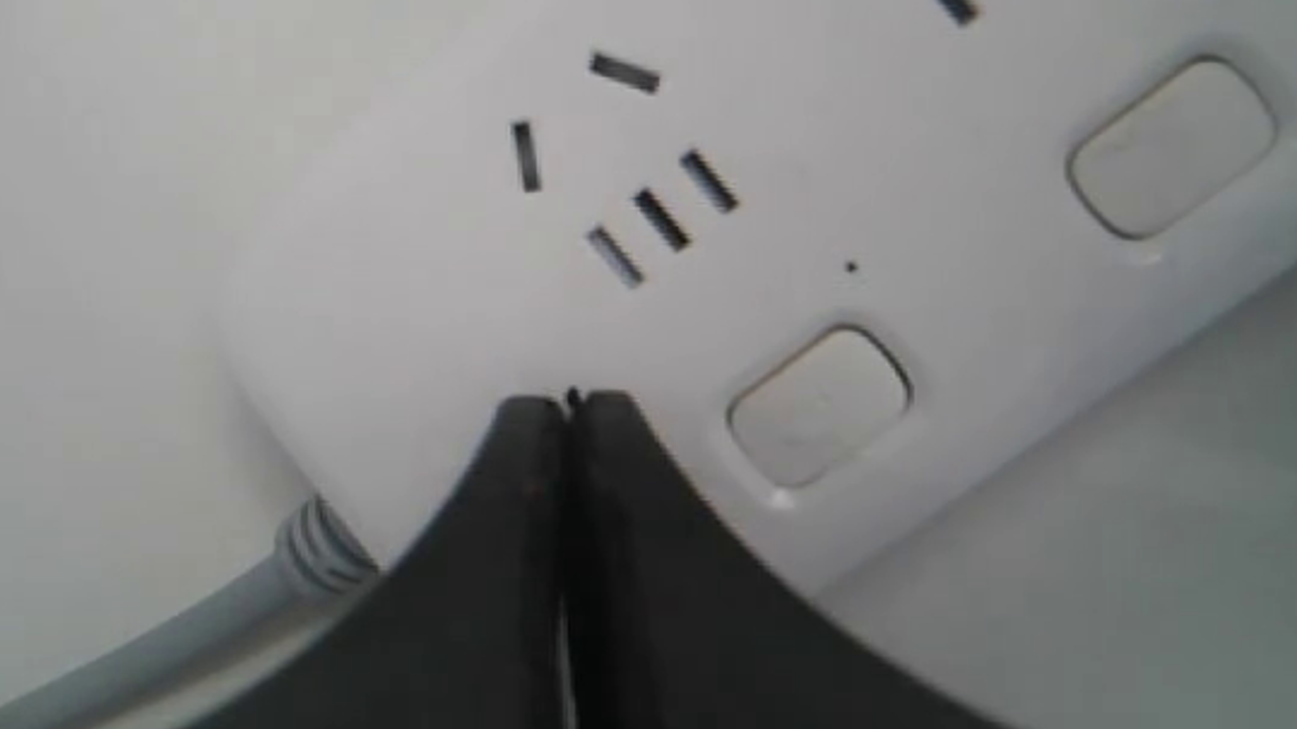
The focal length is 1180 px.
(1) To tow the power strip toward the nearer side edge of the picture, do you pull it right?
Solution: Yes.
(2) Would turning the camera to the left make the power strip drift toward the edge of the frame?
Solution: Yes.
